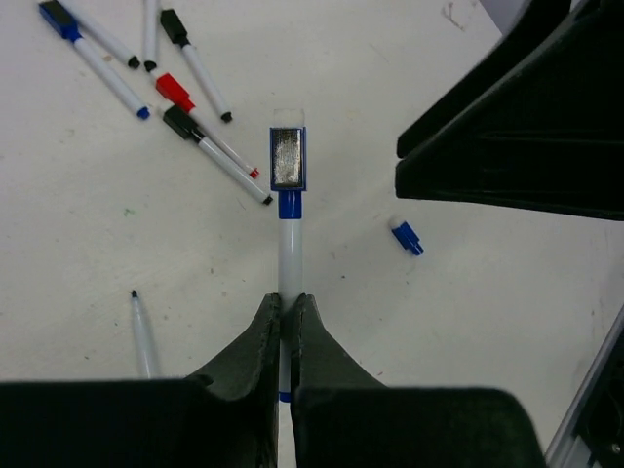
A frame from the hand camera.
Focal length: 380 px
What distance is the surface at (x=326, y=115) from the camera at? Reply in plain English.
The camera is separated from the surface at (x=326, y=115) by 36.4 centimeters.
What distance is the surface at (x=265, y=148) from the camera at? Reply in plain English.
The camera is separated from the surface at (x=265, y=148) by 32.3 centimeters.
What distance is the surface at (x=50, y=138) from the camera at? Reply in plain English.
The camera is separated from the surface at (x=50, y=138) by 25.3 centimeters.
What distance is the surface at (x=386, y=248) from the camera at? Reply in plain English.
The camera is separated from the surface at (x=386, y=248) by 34.7 centimeters.
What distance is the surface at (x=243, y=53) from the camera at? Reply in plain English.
The camera is separated from the surface at (x=243, y=53) by 34.3 centimeters.
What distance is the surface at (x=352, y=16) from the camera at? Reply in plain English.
The camera is separated from the surface at (x=352, y=16) by 42.5 centimeters.
